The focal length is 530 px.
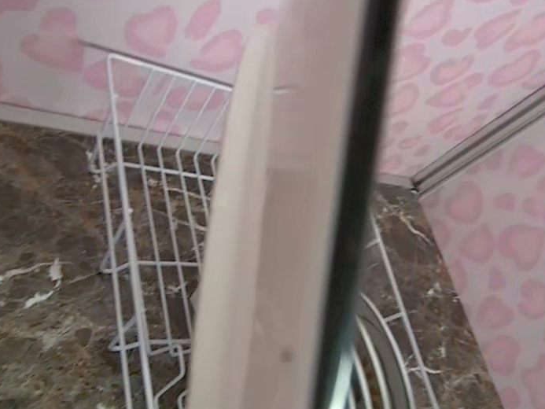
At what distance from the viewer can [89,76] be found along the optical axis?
0.56m

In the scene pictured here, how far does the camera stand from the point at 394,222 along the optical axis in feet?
2.96

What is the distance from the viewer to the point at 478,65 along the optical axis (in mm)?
791

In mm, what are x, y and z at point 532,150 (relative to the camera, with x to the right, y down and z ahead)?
(420, -80, 934)

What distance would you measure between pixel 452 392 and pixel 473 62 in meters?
0.44

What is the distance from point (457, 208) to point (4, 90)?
790mm

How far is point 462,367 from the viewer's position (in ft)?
2.72

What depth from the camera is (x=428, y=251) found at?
3.048ft

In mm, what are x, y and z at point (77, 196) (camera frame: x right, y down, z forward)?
(-207, -7, 537)

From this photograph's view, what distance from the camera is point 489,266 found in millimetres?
968

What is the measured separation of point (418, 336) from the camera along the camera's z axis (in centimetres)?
79.8

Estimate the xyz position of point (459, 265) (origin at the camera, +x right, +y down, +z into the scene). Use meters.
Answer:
(0.332, 0.107, 1.005)

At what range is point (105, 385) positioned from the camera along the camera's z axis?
1.511ft

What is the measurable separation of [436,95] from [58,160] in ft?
1.82

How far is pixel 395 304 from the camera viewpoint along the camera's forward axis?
0.79 m
